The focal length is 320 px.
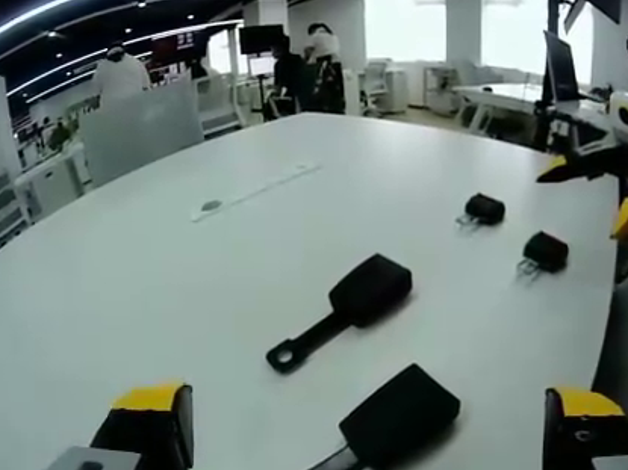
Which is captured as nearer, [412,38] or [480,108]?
[480,108]

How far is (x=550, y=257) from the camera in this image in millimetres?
294

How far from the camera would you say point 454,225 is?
403 millimetres

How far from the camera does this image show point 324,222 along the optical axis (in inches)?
17.74

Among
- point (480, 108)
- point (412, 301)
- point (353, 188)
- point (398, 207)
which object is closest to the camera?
point (412, 301)

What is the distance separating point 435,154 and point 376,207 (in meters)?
0.279

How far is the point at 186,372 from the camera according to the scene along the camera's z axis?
0.262m

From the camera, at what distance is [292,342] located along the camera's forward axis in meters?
0.273

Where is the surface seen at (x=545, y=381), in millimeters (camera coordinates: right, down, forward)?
(184, 123, 192)

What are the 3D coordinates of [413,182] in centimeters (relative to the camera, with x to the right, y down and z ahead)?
(17.4, -9.3, 53.7)

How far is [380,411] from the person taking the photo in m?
0.184

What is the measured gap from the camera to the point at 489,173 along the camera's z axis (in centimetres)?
54.5

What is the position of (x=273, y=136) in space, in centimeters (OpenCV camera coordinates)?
(-12.6, -28.8, 91.5)

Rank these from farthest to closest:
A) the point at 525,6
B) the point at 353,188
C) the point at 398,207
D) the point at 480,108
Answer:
the point at 525,6, the point at 480,108, the point at 353,188, the point at 398,207

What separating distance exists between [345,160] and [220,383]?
523 millimetres

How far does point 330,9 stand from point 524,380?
6552 millimetres

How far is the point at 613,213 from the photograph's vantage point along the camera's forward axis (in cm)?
36.8

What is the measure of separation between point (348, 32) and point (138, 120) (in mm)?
5333

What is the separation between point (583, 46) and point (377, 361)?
15.841 ft

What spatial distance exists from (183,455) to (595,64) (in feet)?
16.107

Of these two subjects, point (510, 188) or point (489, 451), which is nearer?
point (489, 451)

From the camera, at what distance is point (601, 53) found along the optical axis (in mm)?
2352

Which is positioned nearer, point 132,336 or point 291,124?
point 132,336
